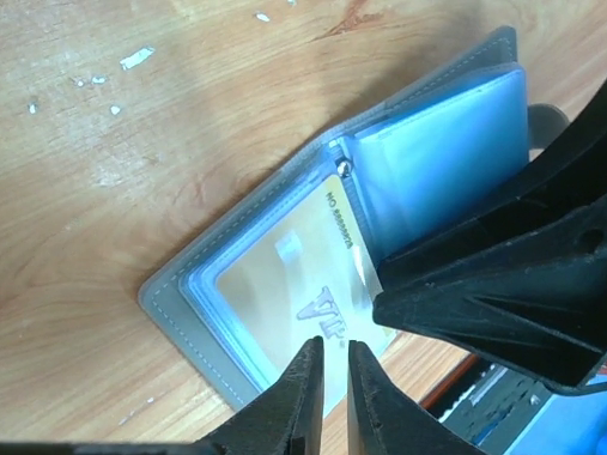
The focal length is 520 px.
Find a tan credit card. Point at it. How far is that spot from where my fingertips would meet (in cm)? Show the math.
Where the fingertips would meet: at (335, 350), depth ~ 14.9 cm
Tan credit card: at (299, 285), depth ~ 17.4 cm
Forward = object depth - fingertip depth = 17.4 - 14.9 = 2.5 cm
Right of the fingertips ~ -1.2 cm
Down from the fingertips ~ -1.9 cm
Distance = sqrt(forward**2 + right**2 + down**2) = sqrt(2.5**2 + (-1.2)**2 + (-1.9)**2) = 3.4 cm
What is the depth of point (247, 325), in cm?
16.4
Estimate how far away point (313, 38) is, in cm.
15.5
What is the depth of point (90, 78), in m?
0.118
